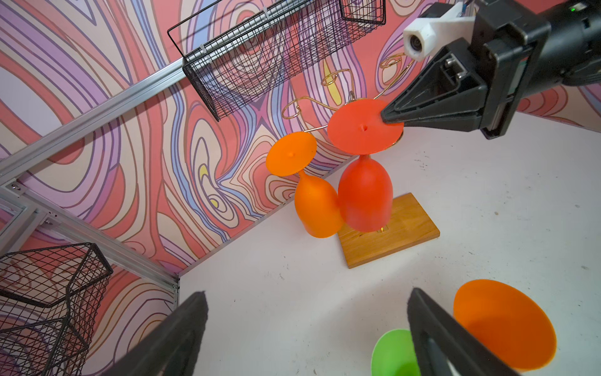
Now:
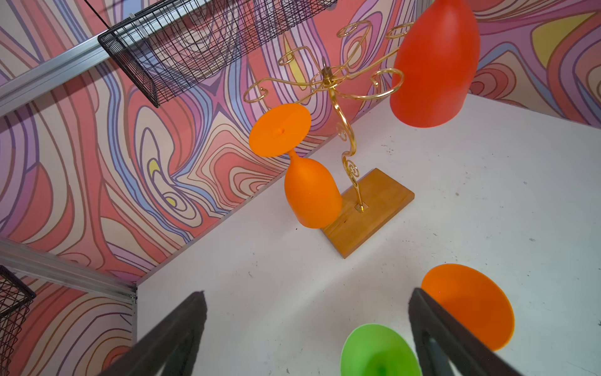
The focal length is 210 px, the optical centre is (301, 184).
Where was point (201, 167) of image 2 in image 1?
[242, 174]
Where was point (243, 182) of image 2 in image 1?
[277, 189]
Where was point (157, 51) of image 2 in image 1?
[218, 72]
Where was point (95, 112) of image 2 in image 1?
[163, 123]
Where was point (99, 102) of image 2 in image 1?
[167, 115]
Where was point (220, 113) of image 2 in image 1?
[262, 125]
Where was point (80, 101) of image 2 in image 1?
[154, 114]
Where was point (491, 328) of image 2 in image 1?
[530, 348]
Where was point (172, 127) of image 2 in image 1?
[221, 138]
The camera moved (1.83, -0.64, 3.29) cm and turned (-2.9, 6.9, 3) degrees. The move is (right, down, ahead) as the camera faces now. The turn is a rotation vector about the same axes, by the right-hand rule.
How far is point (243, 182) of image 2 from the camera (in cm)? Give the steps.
Same point in image 1: (277, 189)
Lens distortion: small
Corrected for the turn = (277, 189) rotated by (2.9, -6.9, -3) degrees = (251, 180)
Shift in x = 251 - 243 = 8 px, too small to triangulate
Depth ≈ 67.1 cm
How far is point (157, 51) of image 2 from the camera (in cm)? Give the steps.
Same point in image 1: (218, 72)
Lens distortion: small, but non-square pixels can throw off triangulation
Depth ≈ 42.0 cm
